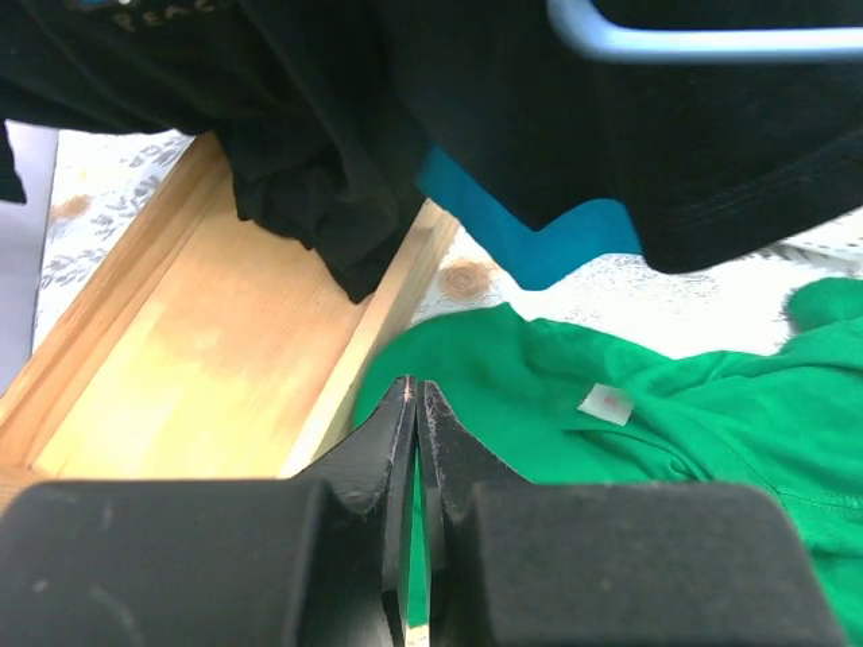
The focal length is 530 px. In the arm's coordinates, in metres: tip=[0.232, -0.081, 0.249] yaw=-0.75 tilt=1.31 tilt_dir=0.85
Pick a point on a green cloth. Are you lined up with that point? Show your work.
Green cloth: at (774, 423)
Where the gripper would land if it went straight down: (455, 495)
Error right in the picture: about 0.184 m
Error up in the picture: about 0.029 m
Picture right, in the arm's axes = (cos(yaw), sin(yaw)) = (cos(-0.75), sin(-0.75)) = (0.732, -0.682)
Picture up, in the arm's axes = (-sin(yaw), cos(yaw)) = (0.682, 0.732)
Move = error right * picture right + error up * picture up = 0.184 * (0.732, -0.682) + 0.029 * (0.682, 0.732) = (0.154, -0.104) m
New position = tip + move = (0.232, -0.081) + (0.154, -0.104) = (0.386, -0.185) m
Length of the move = sqrt(0.154^2 + (-0.104)^2) = 0.186 m
Lined up (within 0.02 m)? 0.186 >= 0.02, so no
